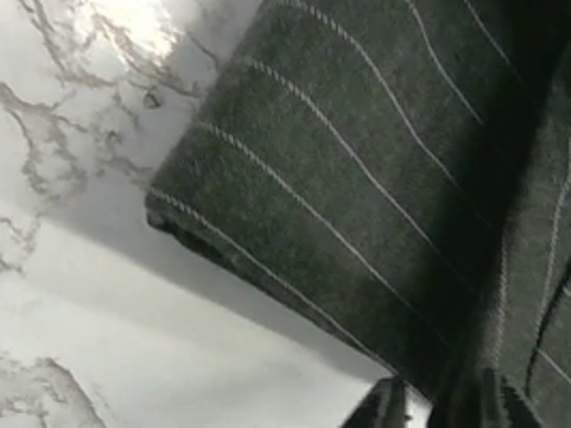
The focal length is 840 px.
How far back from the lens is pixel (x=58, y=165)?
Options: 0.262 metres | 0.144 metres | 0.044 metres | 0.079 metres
0.144 metres
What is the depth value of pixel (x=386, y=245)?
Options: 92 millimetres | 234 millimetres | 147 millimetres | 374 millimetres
147 millimetres
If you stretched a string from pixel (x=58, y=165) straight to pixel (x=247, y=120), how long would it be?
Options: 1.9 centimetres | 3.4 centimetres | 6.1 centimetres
3.4 centimetres
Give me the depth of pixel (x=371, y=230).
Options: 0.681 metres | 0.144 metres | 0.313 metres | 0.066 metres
0.144 metres
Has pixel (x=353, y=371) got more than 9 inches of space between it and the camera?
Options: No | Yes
No
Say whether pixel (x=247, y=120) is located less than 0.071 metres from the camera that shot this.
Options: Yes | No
No
